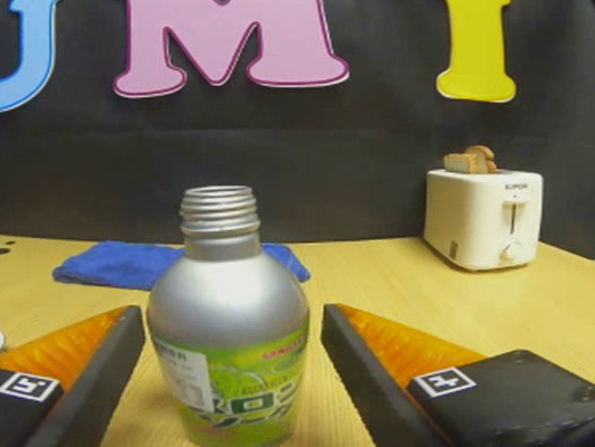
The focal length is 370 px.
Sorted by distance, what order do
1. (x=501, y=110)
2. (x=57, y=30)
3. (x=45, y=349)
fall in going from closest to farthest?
(x=45, y=349), (x=57, y=30), (x=501, y=110)

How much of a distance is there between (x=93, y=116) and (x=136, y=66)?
0.128 meters

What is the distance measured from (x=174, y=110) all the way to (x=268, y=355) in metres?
0.507

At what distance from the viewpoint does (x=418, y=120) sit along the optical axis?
1.822 ft

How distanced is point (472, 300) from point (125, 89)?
61.3 centimetres

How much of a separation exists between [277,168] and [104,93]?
1.086 ft

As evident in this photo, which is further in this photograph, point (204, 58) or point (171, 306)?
point (204, 58)

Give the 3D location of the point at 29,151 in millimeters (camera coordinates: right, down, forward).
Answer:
(-498, -142, 504)

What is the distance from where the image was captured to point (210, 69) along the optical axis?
1.594 ft

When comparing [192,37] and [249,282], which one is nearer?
[249,282]

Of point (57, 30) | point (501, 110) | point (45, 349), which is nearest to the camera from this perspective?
point (45, 349)

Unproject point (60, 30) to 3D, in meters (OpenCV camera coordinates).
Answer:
(-0.399, -0.375, 0.416)

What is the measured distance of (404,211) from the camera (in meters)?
0.640

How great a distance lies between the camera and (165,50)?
46.3 cm

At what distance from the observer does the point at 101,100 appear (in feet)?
1.596

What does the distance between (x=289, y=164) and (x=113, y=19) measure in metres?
0.417

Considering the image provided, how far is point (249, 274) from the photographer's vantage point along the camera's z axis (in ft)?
0.391

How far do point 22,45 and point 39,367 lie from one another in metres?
0.651

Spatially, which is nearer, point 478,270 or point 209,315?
point 209,315

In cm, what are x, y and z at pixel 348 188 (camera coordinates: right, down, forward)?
(9.1, -6.8, 60.8)

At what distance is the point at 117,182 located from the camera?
1.838ft

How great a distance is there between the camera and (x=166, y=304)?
0.116m

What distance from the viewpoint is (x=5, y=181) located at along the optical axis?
1.689 ft
